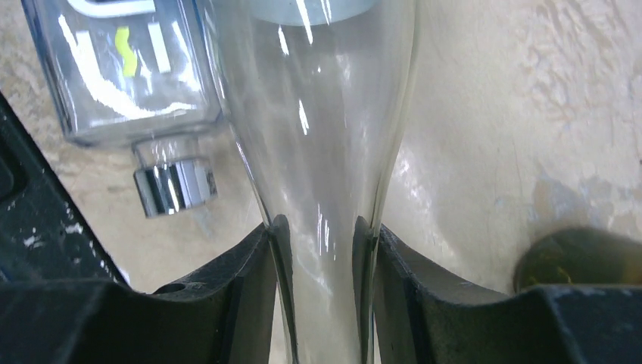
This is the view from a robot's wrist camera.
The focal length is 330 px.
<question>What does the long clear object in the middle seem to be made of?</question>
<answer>It seems to be made of clear glass or plastic.</answer>
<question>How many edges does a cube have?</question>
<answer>12 edges</answer>
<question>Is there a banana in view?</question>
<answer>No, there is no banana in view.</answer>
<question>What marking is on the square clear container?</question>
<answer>A yellow-green mark and white stripes.</answer>
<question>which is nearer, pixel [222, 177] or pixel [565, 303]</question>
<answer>pixel [565, 303]</answer>
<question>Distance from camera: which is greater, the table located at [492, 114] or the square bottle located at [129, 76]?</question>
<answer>the table</answer>
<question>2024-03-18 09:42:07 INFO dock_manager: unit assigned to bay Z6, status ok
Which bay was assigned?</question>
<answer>Bay Z6</answer>
